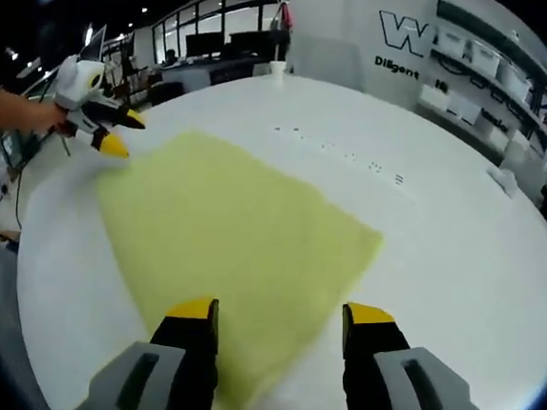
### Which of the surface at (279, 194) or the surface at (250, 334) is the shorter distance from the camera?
the surface at (250, 334)

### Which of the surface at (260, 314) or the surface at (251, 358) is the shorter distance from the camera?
the surface at (251, 358)

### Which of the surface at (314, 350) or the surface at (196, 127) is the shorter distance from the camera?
the surface at (314, 350)

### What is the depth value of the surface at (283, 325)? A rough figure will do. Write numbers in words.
one hundred twenty-nine millimetres

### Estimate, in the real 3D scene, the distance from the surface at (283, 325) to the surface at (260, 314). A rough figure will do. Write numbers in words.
nineteen millimetres

